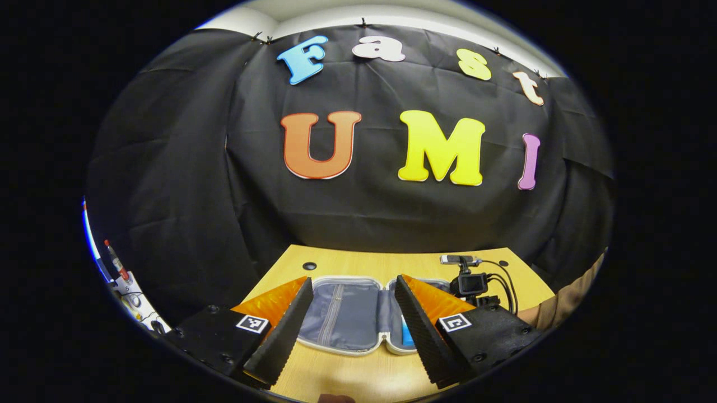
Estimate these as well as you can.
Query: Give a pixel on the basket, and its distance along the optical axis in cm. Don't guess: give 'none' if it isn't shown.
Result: none
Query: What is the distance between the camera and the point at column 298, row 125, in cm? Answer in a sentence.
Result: The z-distance from the camera to the point at column 298, row 125 is 59.0cm.
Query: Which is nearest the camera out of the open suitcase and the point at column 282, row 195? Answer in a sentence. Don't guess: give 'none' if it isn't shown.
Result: Measured from the camera, the closer of the open suitcase and the point at column 282, row 195 is the open suitcase.
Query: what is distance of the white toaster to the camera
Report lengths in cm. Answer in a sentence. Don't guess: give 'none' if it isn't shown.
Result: none
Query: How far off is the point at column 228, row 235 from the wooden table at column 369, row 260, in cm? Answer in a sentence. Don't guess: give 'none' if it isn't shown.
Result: The 3D distance between the wooden table at column 369, row 260 and the point at column 228, row 235 comes to 61.5cm.
